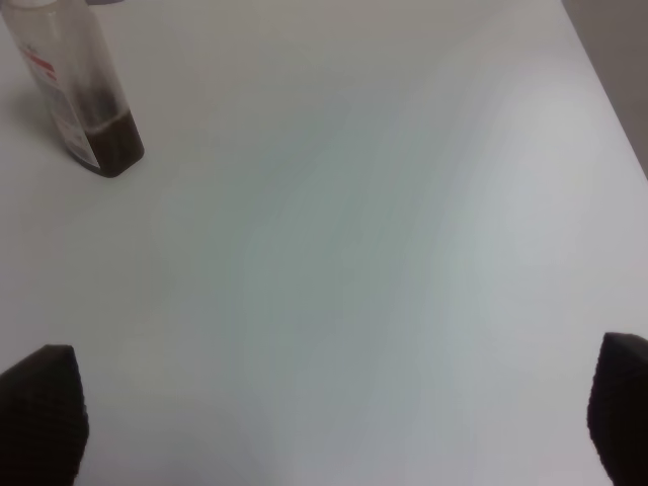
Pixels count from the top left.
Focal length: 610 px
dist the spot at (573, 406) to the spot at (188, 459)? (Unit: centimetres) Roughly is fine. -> Around 21 centimetres
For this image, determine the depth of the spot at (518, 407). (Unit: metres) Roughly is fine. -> Around 0.35 metres
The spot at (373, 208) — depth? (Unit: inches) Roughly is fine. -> Around 17 inches
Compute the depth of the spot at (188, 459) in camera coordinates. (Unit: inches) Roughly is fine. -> Around 13 inches
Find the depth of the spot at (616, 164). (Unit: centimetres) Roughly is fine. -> Around 46 centimetres
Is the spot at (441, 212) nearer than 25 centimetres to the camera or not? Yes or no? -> No
